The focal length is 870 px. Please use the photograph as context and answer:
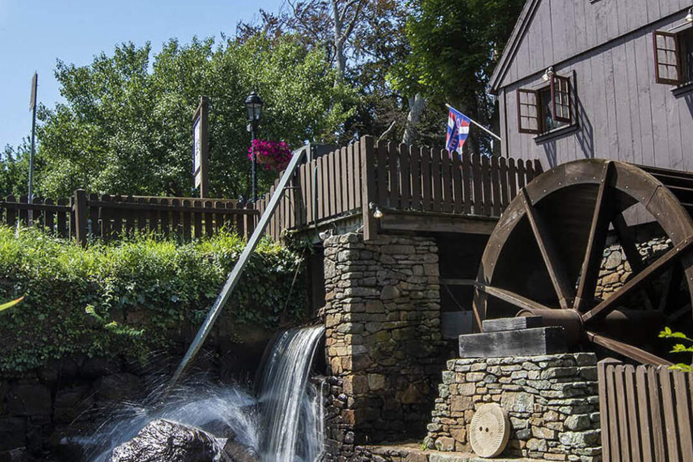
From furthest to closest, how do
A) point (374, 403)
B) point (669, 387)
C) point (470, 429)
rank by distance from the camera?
point (374, 403)
point (470, 429)
point (669, 387)

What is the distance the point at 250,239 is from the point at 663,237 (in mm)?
5609

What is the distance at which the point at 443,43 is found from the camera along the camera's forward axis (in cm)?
1798

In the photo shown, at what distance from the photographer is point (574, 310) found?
30.7 feet

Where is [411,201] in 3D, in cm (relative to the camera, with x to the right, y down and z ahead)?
(83, -37, 1102)

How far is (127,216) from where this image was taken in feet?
45.1

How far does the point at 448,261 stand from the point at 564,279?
266cm

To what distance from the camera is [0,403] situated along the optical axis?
10924 mm

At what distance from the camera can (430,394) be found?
10985mm

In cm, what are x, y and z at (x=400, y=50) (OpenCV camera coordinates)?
(167, -560, 2677)

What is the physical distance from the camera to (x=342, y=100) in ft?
80.9

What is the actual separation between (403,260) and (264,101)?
12.6 metres

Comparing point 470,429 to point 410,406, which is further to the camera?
point 410,406

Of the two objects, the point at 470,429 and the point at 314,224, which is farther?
the point at 314,224

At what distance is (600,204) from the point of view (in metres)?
9.49

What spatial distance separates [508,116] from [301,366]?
496cm

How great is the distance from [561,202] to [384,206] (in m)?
2.19

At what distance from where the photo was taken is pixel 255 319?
41.7 feet

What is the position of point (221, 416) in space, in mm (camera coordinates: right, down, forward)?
(-1574, 2353, 11164)

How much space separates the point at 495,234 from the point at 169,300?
4649 millimetres

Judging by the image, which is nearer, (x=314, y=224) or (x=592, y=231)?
(x=592, y=231)

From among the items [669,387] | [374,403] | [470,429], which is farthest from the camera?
[374,403]

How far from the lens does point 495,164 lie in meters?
11.8
